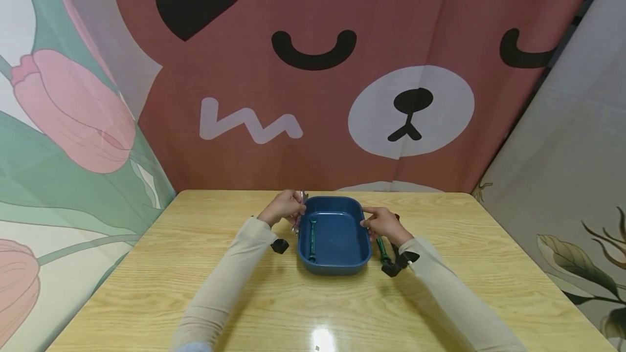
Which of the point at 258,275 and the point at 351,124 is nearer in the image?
the point at 258,275

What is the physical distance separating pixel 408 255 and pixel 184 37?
2.265 ft

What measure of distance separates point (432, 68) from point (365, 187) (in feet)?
1.373

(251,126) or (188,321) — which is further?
(251,126)

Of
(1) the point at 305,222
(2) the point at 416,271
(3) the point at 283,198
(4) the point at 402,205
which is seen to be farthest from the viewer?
(4) the point at 402,205

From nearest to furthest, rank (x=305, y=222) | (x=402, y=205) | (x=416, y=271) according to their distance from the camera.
(x=416, y=271) < (x=305, y=222) < (x=402, y=205)

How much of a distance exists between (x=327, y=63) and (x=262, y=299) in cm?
59.3

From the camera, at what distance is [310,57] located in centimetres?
52.7

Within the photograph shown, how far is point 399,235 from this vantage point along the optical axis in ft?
1.529

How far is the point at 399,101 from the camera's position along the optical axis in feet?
1.961

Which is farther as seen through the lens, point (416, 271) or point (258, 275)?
point (258, 275)

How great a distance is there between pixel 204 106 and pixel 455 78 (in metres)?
0.636

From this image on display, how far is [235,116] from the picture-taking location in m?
0.627

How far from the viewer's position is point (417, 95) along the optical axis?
1.934 feet

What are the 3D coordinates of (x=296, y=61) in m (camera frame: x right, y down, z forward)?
(-0.034, -0.292, 0.530)

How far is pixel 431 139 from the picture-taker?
0.666m

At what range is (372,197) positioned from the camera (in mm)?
767

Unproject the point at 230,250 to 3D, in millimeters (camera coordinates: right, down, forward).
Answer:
(-147, 151, 424)

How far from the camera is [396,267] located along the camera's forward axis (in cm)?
43.7

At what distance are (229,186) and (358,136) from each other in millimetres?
481

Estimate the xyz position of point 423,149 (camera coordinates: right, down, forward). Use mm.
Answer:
(334, -88, 684)

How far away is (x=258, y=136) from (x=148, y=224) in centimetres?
42.3

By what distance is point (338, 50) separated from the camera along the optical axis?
0.518 metres
